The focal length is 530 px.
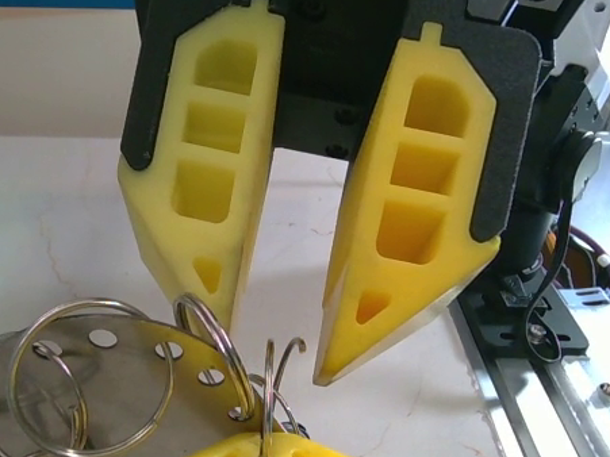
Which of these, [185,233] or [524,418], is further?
[524,418]

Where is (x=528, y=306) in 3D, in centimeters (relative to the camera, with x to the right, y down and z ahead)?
(14.7, 5.2, 36.2)

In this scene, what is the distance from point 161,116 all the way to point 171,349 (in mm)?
43

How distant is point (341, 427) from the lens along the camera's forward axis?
29.2 centimetres

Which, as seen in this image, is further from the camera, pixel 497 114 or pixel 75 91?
pixel 75 91

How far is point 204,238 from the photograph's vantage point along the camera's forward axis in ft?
0.309

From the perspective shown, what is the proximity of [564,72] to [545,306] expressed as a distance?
15.1 centimetres

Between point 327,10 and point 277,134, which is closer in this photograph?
point 327,10

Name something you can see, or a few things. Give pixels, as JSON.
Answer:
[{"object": "keyring", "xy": [130, 394]}]

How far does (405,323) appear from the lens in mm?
95

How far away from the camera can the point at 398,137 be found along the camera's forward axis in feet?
0.324

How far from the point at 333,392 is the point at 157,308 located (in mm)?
138

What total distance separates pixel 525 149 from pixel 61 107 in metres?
0.569

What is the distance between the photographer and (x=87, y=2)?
1.995ft

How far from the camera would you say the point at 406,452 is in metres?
0.282

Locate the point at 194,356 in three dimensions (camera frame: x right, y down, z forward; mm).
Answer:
(-19, 22, 90)

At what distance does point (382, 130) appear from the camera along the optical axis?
0.325 feet

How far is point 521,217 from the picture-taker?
369 mm
